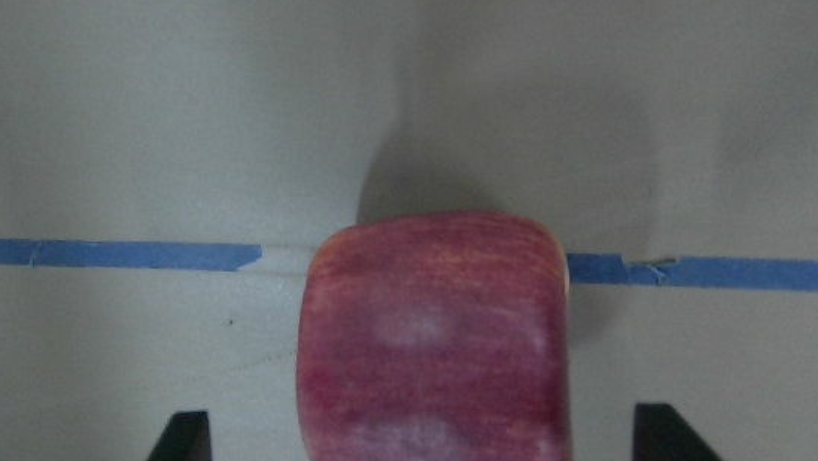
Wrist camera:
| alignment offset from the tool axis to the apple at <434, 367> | right by 0.1 inches; up by 0.7 inches |
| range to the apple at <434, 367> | 5.9 inches |
